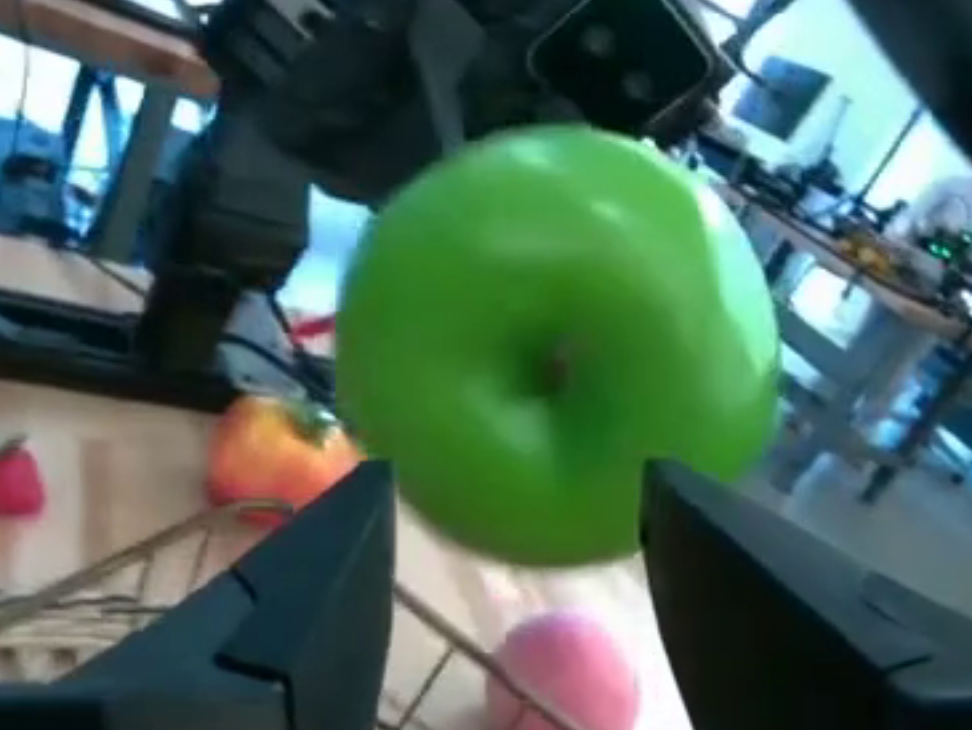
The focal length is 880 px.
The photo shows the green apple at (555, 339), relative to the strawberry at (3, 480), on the right.
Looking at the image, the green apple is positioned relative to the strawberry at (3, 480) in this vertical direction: up.
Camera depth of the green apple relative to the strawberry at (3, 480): closer.
